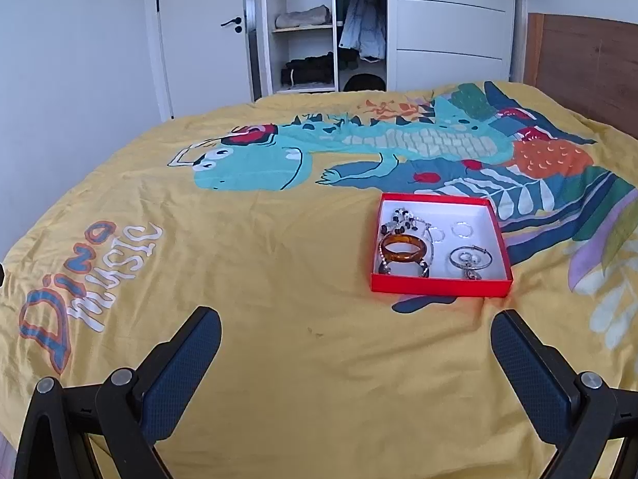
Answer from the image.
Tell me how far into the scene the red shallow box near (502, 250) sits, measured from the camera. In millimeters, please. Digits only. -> 464
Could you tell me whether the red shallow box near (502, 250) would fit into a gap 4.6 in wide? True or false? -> False
